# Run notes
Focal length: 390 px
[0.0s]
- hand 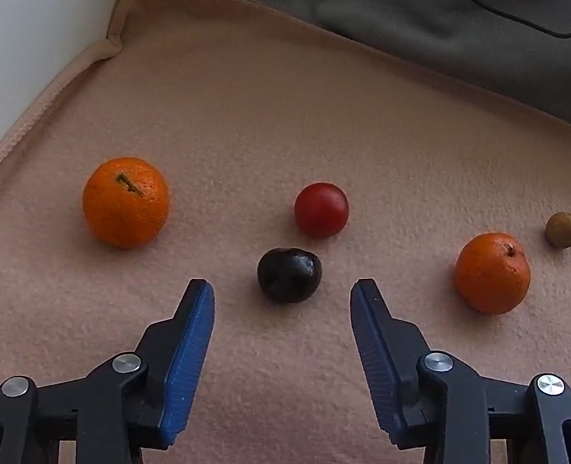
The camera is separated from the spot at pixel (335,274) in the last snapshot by 16.8 cm.
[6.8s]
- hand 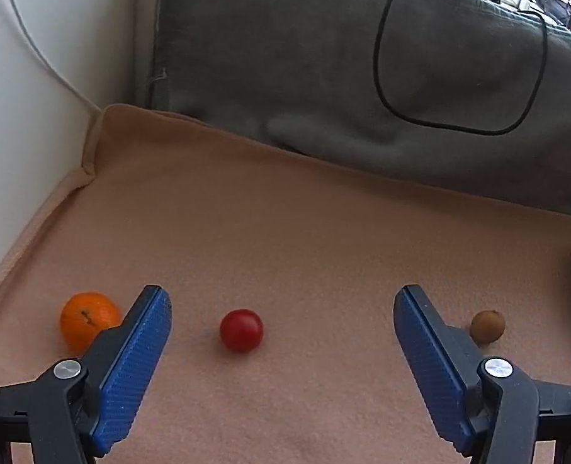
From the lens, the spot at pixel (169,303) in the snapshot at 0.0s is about 14.0 cm away.
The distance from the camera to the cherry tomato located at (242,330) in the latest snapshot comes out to 21.0 cm.
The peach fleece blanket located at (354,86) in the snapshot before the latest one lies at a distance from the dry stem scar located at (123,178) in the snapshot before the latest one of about 18.8 cm.
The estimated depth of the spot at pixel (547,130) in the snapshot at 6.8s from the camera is 28.5 cm.
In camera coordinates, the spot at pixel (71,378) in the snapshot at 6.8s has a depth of 7.1 cm.
